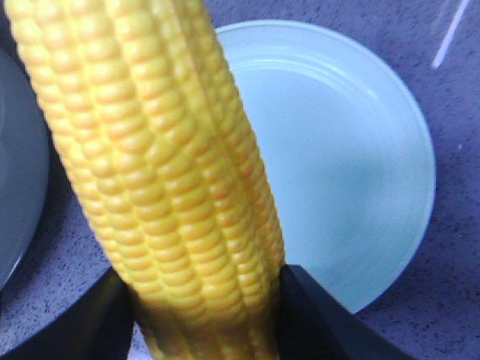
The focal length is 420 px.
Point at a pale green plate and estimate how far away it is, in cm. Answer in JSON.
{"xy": [345, 168], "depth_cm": 25.7}
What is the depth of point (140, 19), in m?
0.08
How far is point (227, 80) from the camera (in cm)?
9.0
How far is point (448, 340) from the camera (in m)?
0.23
